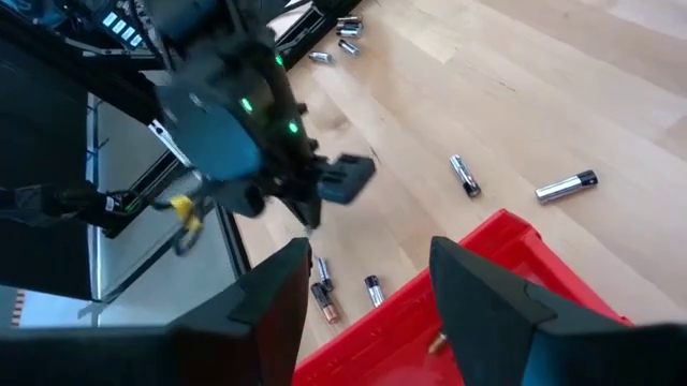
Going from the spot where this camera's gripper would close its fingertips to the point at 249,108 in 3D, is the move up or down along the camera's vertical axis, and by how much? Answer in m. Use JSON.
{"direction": "up", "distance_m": 0.073}

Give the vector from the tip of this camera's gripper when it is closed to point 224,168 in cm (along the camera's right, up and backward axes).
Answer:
(-9.6, 3.5, -14.4)

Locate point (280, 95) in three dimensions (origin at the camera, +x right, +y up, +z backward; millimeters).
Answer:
(-53, 81, -298)

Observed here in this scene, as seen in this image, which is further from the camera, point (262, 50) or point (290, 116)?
point (290, 116)

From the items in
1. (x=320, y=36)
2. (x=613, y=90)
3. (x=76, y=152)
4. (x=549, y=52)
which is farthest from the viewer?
(x=76, y=152)

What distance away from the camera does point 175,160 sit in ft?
2.25

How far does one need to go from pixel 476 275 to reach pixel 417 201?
1.072 ft

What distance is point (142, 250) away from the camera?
2.20 meters

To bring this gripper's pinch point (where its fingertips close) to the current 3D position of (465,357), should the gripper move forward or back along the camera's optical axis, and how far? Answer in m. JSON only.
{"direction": "back", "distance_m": 0.026}

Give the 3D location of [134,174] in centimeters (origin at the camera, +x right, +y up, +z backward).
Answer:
(-162.5, 13.0, -271.5)

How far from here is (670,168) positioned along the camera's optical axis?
11.41 inches

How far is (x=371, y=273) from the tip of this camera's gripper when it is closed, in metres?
0.29

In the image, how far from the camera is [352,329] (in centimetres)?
26.7

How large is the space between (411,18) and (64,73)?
0.52 metres

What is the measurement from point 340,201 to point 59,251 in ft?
8.87

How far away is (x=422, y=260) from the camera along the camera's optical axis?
14.49 inches

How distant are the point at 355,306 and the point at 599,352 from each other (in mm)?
356

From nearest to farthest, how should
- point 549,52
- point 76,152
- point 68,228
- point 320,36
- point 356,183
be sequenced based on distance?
point 356,183
point 549,52
point 320,36
point 68,228
point 76,152

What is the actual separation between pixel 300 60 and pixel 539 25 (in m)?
0.39

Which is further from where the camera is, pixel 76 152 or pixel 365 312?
pixel 76 152

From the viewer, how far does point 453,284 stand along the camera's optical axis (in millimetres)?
88

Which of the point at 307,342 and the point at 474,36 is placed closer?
the point at 307,342

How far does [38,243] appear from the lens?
2.15 metres

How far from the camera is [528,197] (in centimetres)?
33.9

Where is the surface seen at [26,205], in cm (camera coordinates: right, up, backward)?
(-54.6, -2.5, -59.8)

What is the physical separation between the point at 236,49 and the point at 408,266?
26.4cm

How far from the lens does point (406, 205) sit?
1.327ft
